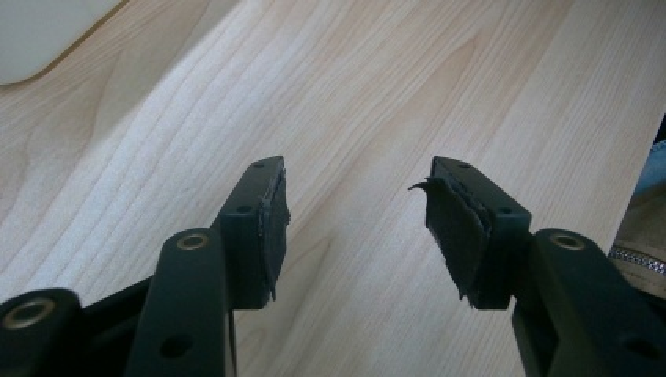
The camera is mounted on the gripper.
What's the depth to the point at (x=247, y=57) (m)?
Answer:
0.173 metres
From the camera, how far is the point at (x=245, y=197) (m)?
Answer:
0.086 metres
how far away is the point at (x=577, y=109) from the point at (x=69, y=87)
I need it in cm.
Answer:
26.7 centimetres
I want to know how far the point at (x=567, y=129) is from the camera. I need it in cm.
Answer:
19.2 centimetres
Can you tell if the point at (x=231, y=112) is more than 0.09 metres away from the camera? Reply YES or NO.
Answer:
YES
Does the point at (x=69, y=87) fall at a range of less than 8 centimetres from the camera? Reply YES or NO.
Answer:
NO
